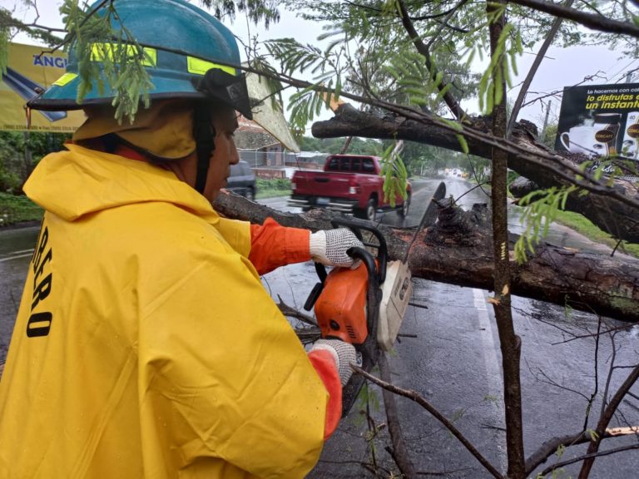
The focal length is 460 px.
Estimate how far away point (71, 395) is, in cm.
67.0
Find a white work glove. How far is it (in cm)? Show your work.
Location: (333, 246)
Opposite edges: (310, 249), (362, 244)
Span in pixels = √((362 - 310)² + (249 - 244)²) = 52 px
Actual span ≈ 12.5 cm
Depth = focal length · actual span / span in pixels = 460 · 12.5 / 52 = 110.6 cm
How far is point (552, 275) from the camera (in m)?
1.38
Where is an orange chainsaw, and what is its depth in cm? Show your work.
Location: (362, 303)
Opposite edges: (345, 414), (367, 224)
Span in pixels = √((367 - 345)² + (414 - 224)²) = 191 px
Actual span ≈ 44.3 cm
Depth = focal length · actual span / span in pixels = 460 · 44.3 / 191 = 106.7 cm
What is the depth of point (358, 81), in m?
0.57
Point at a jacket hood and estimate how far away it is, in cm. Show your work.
Location: (106, 185)
Opposite edges: (30, 176), (210, 203)
Span in pixels = √((210 - 30)² + (203 - 176)²) = 182 px
Actual span ≈ 28.6 cm
Depth = focal length · actual span / span in pixels = 460 · 28.6 / 182 = 72.3 cm
